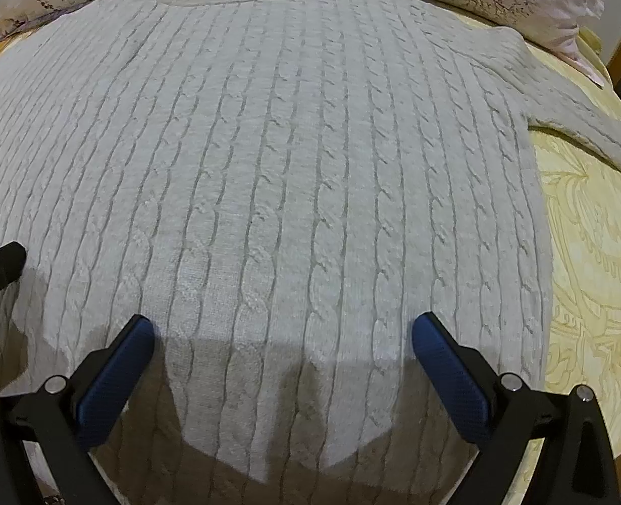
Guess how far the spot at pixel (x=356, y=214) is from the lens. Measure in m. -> approximately 0.125 m
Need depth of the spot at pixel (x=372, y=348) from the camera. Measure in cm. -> approximately 10.8 cm
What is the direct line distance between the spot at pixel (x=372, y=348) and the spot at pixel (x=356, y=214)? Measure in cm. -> approximately 5.3 cm
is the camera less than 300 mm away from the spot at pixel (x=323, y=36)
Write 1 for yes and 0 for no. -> 1
